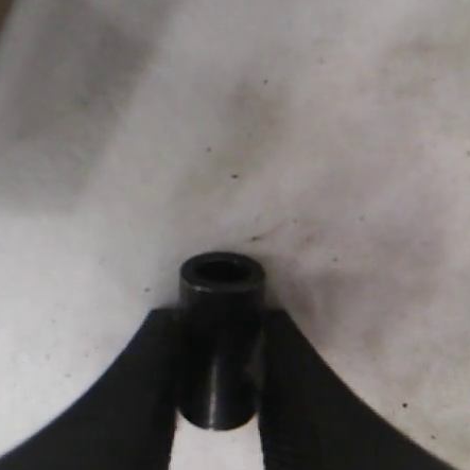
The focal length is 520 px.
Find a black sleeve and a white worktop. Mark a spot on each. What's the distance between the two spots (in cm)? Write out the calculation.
Black sleeve: at (222, 337), depth ≈ 10.4 cm
White worktop: at (379, 123), depth ≈ 10.3 cm
Difference in the image plane ≈ 5.2 cm
Depth difference = 10.4 - 10.3 = 0.1 cm
Distance = sqrt(difference in the image plane^2 + depth difference^2) = sqrt(5.2^2 + 0.1^2) = 5.2 cm
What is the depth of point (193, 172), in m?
0.11
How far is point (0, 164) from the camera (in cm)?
11.0
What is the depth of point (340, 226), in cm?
11.0
